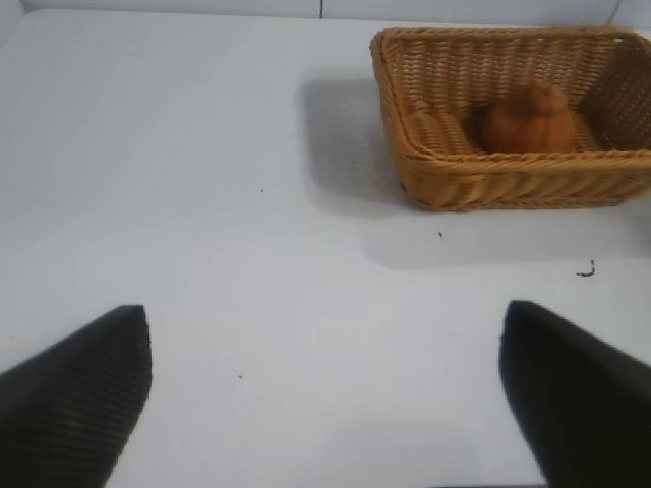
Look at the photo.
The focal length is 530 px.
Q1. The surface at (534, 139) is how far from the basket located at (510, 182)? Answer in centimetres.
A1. 6.7 cm

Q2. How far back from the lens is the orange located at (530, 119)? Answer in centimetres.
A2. 46.8 cm

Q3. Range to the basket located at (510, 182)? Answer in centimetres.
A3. 43.0 cm

